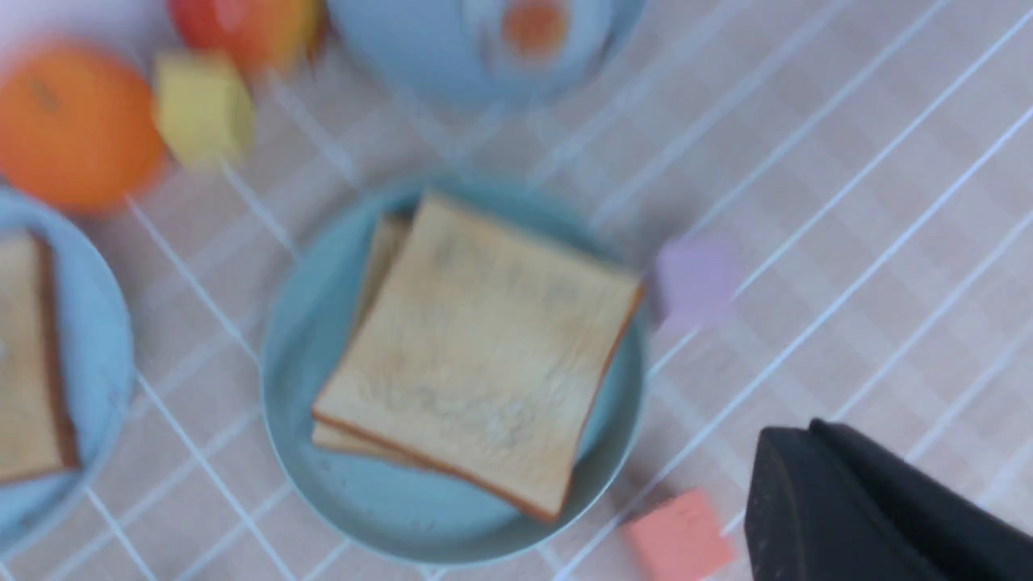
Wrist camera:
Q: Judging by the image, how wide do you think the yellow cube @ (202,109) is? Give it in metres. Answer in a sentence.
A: To fit around the yellow cube @ (202,109), the fingers should spread 0.047 m.
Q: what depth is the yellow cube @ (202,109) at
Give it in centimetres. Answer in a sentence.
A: The distance from the camera to the yellow cube @ (202,109) is 35.1 cm.
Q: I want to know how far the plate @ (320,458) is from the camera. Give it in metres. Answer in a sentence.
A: The plate @ (320,458) sits 0.333 m from the camera.
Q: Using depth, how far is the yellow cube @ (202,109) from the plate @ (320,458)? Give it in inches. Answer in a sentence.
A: In the real scene, the yellow cube @ (202,109) and the plate @ (320,458) are separated by 6.9 in, point to point.
